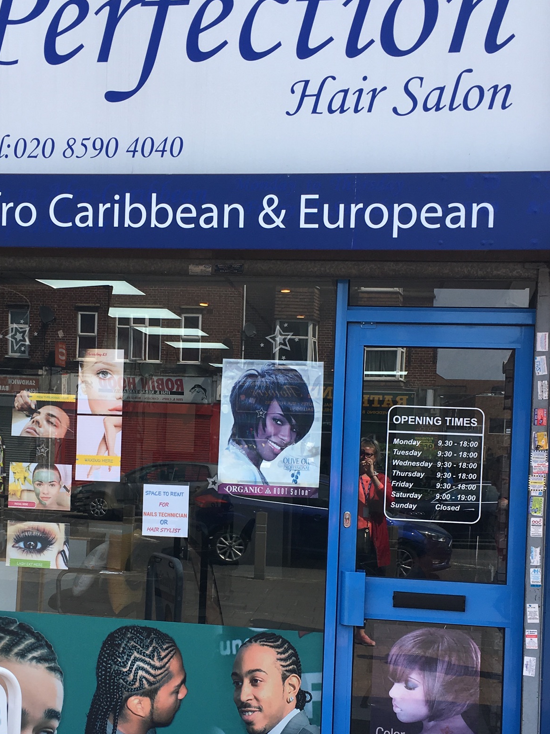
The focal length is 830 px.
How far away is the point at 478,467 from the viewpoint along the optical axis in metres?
4.26

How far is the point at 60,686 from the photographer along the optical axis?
434 centimetres

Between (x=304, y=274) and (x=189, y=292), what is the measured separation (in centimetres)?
63

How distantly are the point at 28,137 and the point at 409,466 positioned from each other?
8.78 ft

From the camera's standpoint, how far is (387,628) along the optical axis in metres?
4.24

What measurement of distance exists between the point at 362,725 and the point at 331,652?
43cm

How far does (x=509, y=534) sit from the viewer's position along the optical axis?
4195 millimetres

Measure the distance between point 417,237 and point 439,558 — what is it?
1.60 metres

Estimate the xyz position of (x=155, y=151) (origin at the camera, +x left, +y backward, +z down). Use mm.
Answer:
(631, -4454, -1120)

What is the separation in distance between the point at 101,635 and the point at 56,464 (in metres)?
0.99

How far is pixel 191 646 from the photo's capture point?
4.32 metres

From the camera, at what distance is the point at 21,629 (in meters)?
4.43

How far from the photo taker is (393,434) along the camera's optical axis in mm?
4334

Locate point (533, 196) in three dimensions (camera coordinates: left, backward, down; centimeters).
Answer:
(-118, -399, -77)

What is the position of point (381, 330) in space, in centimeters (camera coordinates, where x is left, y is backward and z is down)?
(-55, -439, -18)

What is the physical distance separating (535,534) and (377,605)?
86 cm

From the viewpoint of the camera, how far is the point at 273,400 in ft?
14.6

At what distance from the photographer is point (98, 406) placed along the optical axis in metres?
4.59
